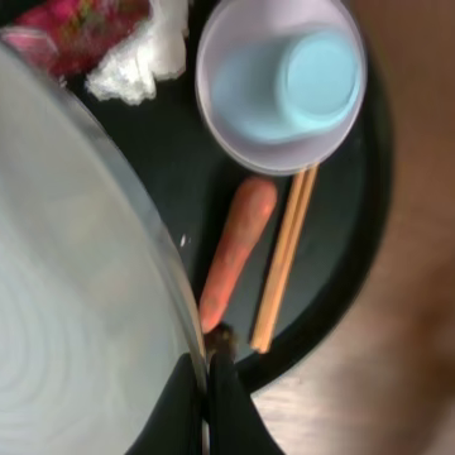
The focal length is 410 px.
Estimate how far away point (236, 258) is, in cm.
30.6
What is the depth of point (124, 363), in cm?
12.0
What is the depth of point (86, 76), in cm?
26.7
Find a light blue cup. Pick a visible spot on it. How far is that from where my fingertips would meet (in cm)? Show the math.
Where the fingertips would meet: at (206, 373), depth ≈ 9.5 cm
Light blue cup: at (286, 87), depth ≈ 22.4 cm
Ahead = object depth - fingertip depth = 22.4 - 9.5 = 12.9 cm
Right of the fingertips ≈ 4.2 cm
Down from the fingertips ≈ -11.1 cm
Total distance = sqrt(ahead^2 + right^2 + down^2) = sqrt(12.9^2 + 4.2^2 + (-11.1)^2) = 17.5 cm
